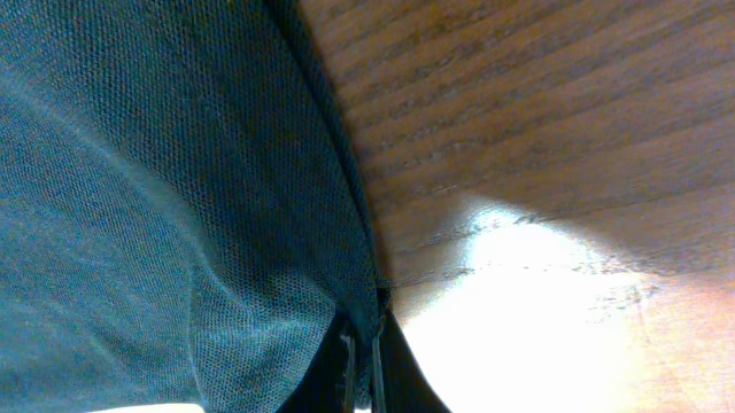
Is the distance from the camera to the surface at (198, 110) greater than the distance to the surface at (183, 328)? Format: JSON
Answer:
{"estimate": false}
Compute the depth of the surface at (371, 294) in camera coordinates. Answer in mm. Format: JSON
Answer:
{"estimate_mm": 88}
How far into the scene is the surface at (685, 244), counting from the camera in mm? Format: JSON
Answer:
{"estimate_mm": 69}
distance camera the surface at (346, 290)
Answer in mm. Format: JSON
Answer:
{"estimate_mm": 89}
